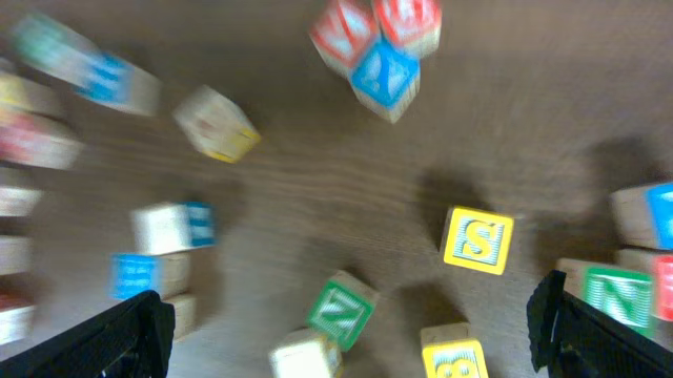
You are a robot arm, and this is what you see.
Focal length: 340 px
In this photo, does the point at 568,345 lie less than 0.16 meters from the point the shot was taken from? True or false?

true

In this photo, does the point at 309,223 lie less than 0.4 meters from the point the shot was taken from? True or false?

true

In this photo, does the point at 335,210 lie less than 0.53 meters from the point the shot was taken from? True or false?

true

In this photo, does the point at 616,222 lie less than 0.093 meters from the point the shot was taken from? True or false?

false

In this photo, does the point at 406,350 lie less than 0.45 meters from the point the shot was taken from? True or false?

true

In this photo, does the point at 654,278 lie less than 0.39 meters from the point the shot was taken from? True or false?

true

